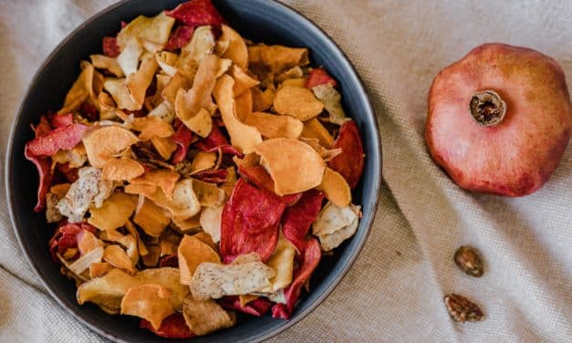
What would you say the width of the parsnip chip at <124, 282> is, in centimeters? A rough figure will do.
2 cm

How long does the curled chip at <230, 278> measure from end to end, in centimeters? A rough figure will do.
5 cm

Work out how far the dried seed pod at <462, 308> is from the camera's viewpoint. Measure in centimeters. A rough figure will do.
62 cm

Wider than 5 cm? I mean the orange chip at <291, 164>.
no

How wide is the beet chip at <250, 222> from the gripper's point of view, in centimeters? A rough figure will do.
3 cm

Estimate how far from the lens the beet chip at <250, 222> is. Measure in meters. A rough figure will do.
0.54 m

